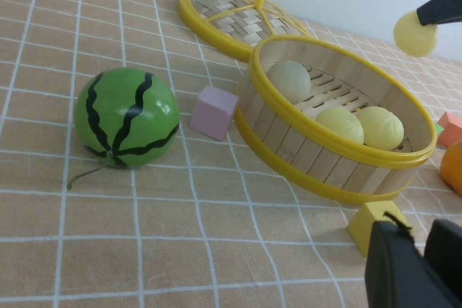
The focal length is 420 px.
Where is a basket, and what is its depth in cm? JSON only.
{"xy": [357, 174], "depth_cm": 38.8}
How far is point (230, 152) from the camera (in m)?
0.401
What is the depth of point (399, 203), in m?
0.444
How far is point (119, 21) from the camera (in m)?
0.514
